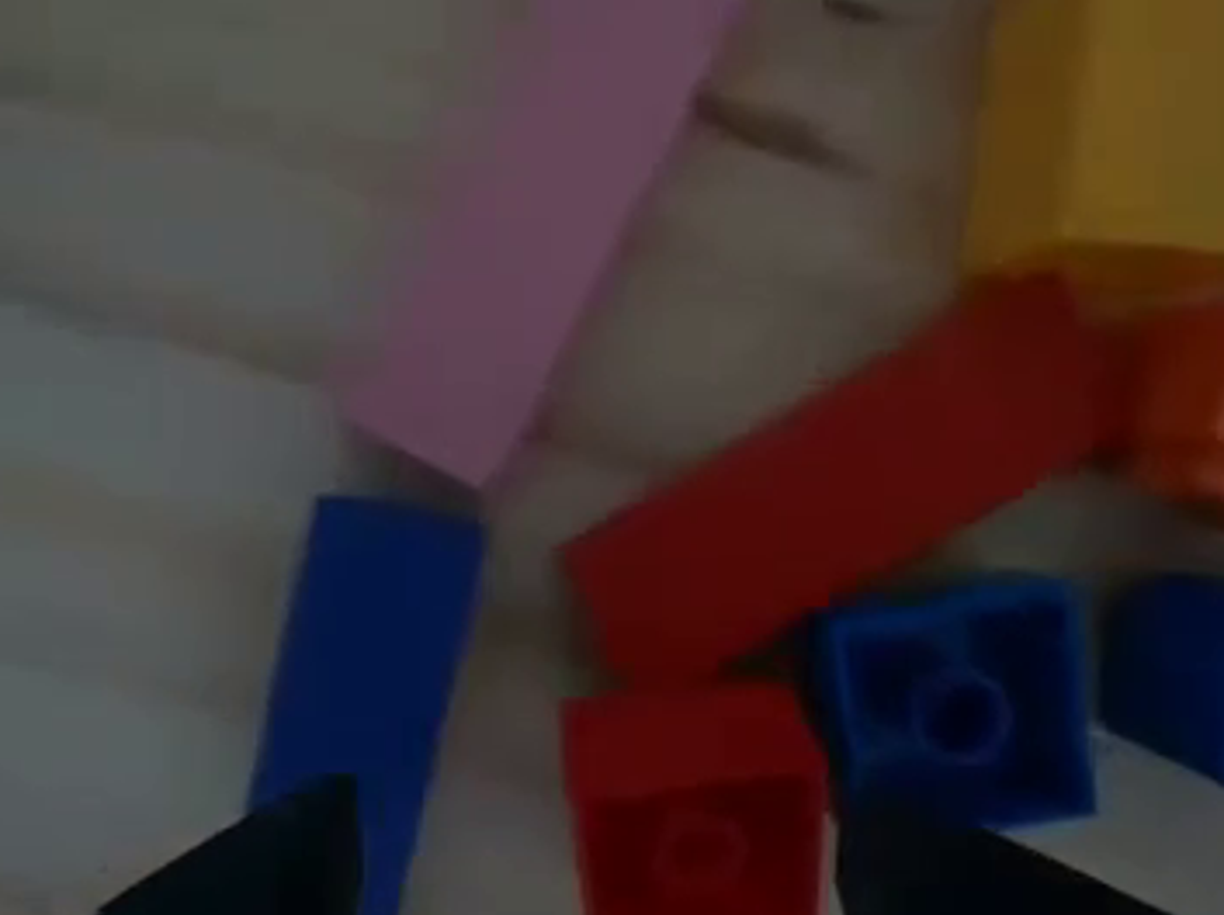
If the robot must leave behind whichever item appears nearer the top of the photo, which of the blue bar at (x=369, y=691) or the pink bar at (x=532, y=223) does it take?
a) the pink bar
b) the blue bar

b)

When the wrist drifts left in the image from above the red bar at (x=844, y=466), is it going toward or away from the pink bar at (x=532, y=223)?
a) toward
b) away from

a)

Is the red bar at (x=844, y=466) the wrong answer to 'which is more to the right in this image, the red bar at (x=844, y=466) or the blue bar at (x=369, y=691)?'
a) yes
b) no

b)

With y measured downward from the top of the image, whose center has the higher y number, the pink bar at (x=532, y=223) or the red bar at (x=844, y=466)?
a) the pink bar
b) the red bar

b)

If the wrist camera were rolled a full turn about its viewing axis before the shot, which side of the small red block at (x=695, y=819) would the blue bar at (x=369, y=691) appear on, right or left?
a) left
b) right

a)

